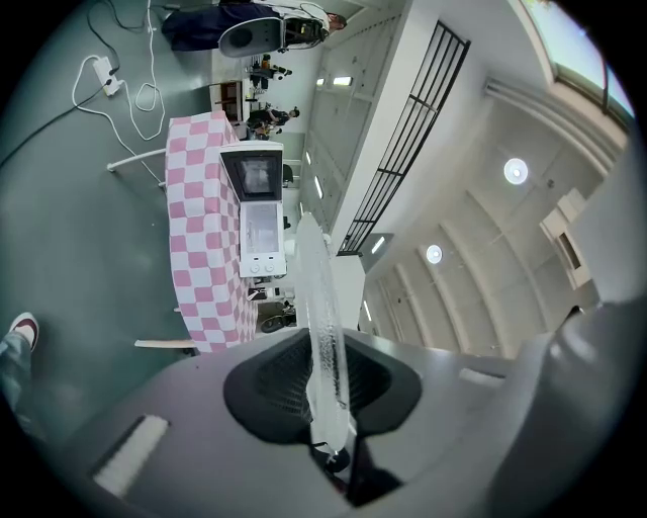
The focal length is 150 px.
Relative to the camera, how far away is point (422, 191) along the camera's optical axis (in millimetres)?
3122

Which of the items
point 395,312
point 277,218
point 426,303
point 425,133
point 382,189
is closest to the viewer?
point 277,218

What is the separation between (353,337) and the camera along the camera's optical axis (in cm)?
9.2

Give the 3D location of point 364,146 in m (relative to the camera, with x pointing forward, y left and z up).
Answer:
(2.147, -0.722, 1.833)

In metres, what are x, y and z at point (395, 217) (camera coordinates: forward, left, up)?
(3.798, -2.018, 1.084)

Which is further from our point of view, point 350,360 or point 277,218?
point 277,218

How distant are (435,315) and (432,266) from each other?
1.52 meters

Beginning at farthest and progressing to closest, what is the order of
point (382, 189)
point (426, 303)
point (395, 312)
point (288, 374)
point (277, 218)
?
point (395, 312) > point (426, 303) > point (382, 189) > point (277, 218) > point (288, 374)

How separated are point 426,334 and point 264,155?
5729 mm

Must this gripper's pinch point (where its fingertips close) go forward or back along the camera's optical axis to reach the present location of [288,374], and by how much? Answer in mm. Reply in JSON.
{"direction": "back", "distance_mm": 33}

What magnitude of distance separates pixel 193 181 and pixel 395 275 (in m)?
6.04

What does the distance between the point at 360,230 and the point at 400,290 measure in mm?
2876

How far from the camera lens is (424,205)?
3482 millimetres

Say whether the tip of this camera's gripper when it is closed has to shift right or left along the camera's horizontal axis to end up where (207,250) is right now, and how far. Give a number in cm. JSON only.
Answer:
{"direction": "left", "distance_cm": 44.8}

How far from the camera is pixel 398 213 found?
146.34 inches

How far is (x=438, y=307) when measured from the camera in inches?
152.41

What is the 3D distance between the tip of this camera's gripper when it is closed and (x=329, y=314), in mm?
16

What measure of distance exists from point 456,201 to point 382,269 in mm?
3399

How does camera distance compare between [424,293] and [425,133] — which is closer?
[425,133]

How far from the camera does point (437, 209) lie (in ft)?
11.77

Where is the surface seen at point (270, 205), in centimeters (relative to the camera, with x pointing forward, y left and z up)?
(81.8, 28.3, 29.1)

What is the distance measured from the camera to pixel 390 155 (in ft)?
7.97

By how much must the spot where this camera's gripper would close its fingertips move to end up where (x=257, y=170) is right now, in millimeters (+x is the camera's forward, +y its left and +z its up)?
(469, 279, 427)

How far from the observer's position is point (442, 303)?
12.352ft

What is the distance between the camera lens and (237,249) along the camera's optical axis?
72.5 cm

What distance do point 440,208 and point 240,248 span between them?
4904 millimetres

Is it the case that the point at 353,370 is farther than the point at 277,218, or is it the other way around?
the point at 277,218
